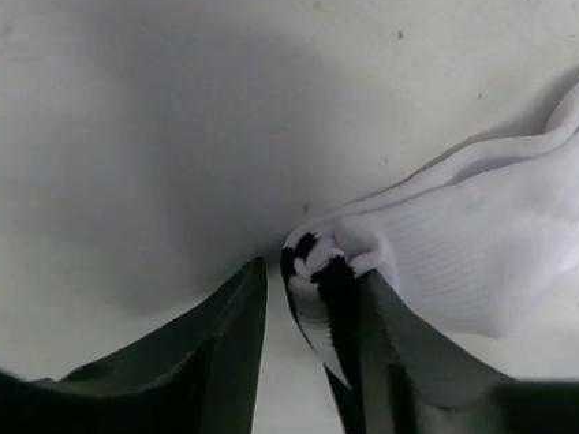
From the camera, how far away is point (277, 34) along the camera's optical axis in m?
0.109

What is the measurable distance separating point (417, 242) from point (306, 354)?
63 mm

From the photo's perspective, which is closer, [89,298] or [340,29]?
[340,29]

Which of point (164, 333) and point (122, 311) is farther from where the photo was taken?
point (122, 311)

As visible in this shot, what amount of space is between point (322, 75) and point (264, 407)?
0.140m

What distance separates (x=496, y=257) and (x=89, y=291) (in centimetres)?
12.6

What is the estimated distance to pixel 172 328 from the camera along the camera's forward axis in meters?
0.098

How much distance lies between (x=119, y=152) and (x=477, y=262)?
0.388 ft

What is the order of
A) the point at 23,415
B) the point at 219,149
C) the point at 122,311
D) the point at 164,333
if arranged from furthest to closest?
the point at 122,311 > the point at 219,149 > the point at 164,333 > the point at 23,415

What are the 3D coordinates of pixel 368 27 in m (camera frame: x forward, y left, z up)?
(0.115, -0.017, 0.041)

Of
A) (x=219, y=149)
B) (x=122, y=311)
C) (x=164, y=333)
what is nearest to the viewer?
(x=164, y=333)

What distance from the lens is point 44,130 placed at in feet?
0.349

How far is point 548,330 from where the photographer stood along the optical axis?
260 mm

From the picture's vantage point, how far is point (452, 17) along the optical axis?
4.73 inches

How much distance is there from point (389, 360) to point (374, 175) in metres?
0.067

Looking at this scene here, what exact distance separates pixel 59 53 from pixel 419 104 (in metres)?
0.083

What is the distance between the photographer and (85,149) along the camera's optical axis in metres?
0.112

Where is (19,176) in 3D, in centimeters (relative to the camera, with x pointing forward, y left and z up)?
(11.1, 5.4, 0.8)

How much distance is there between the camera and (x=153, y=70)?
0.346ft

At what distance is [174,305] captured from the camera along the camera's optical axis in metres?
0.152

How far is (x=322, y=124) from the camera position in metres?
0.128

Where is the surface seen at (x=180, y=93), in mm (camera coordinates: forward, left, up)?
(111, 22, 25)

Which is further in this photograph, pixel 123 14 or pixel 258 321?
pixel 258 321
